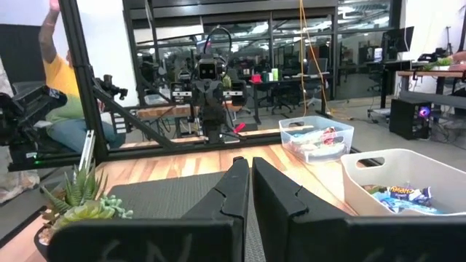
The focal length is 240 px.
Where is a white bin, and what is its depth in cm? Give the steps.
Location: (309, 135)
Edges: (281, 142), (352, 134)
Size in pixels = √((352 - 281)² + (142 - 134)²) = 71 px
Real size ≈ 20.0 cm
Depth = focal length · real size / size in pixels = 240 · 20.0 / 71 = 67.6 cm
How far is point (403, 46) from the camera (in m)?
3.785
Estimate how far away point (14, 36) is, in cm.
263.5
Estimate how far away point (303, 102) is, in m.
5.415
